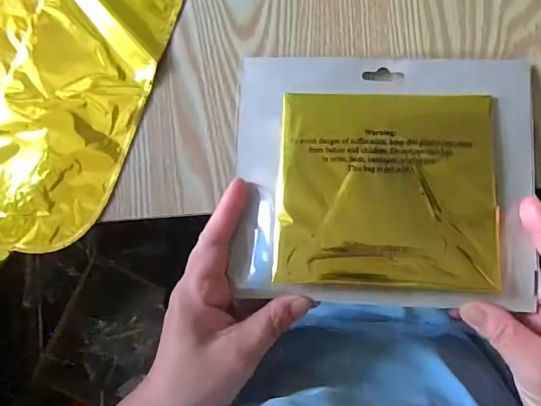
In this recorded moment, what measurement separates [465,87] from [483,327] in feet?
0.509

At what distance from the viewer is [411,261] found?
272 millimetres

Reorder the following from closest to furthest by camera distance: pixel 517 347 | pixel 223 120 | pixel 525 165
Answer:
pixel 517 347
pixel 525 165
pixel 223 120

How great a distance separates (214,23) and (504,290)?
26.6 centimetres

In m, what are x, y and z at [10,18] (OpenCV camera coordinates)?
(-0.188, -0.134, 0.336)

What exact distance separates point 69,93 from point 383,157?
229 millimetres

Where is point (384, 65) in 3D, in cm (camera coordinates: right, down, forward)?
(7.8, -9.4, 29.6)

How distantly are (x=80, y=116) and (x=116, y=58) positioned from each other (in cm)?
5.0

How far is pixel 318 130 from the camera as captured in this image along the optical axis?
0.931ft

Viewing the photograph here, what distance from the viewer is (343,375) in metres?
0.305

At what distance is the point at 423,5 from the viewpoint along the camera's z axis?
0.298 meters

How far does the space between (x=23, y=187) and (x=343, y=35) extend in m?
0.256

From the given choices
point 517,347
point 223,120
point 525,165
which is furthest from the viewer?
point 223,120

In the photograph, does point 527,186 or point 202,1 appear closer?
point 527,186

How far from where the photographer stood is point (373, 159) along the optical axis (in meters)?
0.276

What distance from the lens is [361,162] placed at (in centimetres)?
27.6

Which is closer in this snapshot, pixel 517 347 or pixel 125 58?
pixel 517 347

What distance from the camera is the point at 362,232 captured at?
0.275 m

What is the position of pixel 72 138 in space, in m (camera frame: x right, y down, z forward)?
(-0.144, -0.047, 0.334)

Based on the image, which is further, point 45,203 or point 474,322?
point 45,203

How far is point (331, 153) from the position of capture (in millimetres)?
280

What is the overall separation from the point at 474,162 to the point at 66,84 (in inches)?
11.37

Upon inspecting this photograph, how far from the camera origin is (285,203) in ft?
0.927
